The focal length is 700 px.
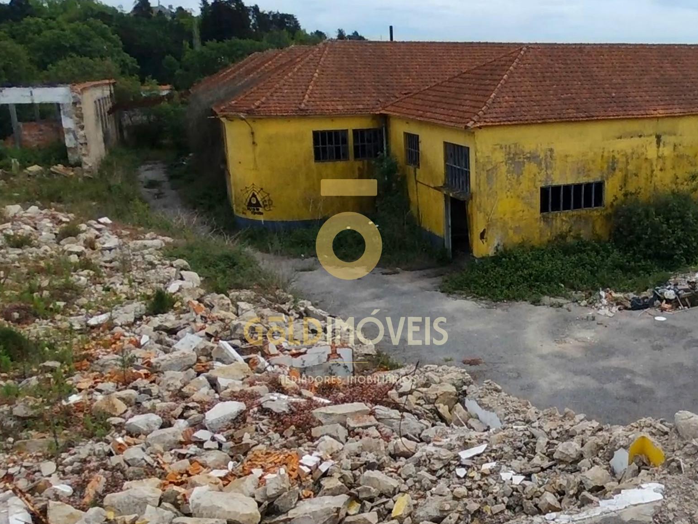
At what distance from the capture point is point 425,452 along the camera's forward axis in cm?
602

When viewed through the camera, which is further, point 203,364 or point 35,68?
point 35,68

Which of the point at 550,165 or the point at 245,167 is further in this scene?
the point at 245,167

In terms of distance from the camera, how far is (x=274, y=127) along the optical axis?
1734 cm

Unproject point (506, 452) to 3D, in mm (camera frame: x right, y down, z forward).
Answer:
(1356, 1643, 6019)

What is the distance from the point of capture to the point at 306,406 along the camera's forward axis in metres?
6.95

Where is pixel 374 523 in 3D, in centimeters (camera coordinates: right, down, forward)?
(18, 186, 494)

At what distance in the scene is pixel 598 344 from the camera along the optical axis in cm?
1069

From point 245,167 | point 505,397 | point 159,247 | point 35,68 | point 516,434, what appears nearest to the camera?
point 516,434

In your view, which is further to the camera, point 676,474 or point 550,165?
point 550,165

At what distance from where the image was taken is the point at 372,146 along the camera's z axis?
18.3m

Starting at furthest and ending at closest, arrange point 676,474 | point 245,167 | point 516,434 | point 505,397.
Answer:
point 245,167 > point 505,397 > point 516,434 > point 676,474

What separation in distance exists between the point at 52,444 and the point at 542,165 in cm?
1081

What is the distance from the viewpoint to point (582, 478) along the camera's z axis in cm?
539

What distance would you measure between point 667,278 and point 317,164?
8.76 m

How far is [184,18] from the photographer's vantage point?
177 ft

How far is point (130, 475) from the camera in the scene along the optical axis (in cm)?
564

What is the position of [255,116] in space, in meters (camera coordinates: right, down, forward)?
(-2.27, -3.51, 17.06)

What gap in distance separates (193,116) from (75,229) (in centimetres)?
1249

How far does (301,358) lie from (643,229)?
27.9ft

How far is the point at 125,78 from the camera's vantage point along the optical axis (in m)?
32.5

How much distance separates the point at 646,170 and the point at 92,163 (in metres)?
15.4

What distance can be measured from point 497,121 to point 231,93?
10.3 meters
